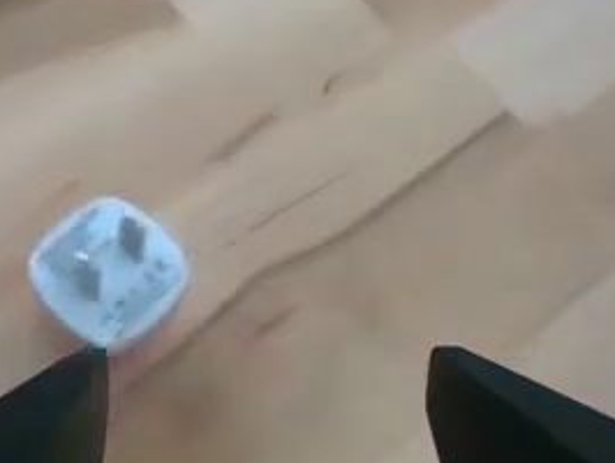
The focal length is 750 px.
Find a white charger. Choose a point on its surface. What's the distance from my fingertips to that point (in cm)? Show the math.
Where the fingertips would meet: at (274, 374), depth ≈ 11.0 cm
White charger: at (109, 267), depth ≈ 15.7 cm
Forward = object depth − fingertip depth = 15.7 − 11.0 = 4.7 cm
Right of the fingertips ≈ -3.0 cm
Down from the fingertips ≈ -1.4 cm
Distance = √(forward² + right² + down²) = √(4.7² + (-3.0)² + (-1.4)²) = 5.7 cm
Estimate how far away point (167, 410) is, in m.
0.184
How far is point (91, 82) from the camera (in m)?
0.216
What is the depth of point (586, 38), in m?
0.251
